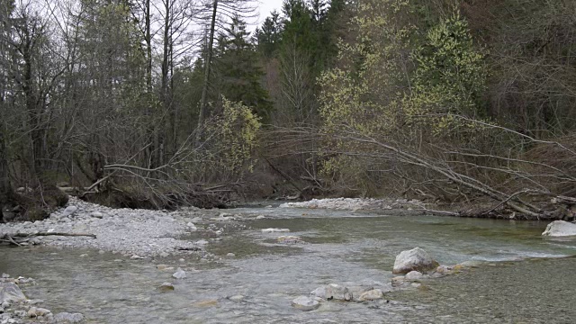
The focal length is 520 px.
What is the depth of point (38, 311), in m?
3.87
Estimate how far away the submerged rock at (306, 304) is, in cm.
423.4
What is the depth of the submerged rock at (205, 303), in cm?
429.7
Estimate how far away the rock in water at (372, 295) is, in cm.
446.5
